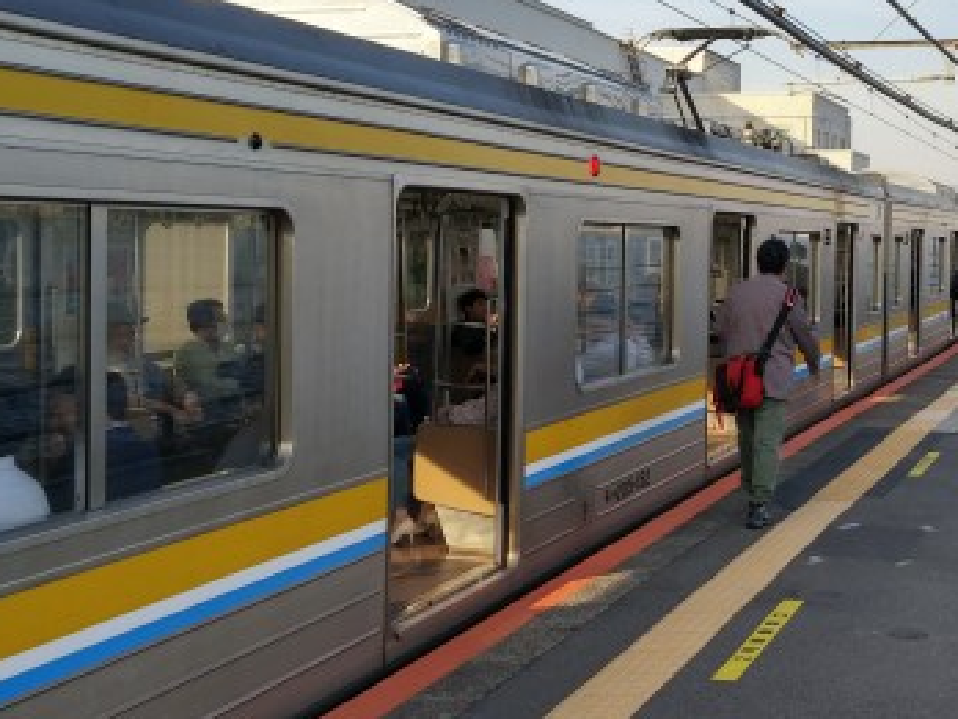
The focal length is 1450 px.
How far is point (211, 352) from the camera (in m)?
4.445
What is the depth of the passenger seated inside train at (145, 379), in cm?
411.3
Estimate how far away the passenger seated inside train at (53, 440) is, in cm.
380.7
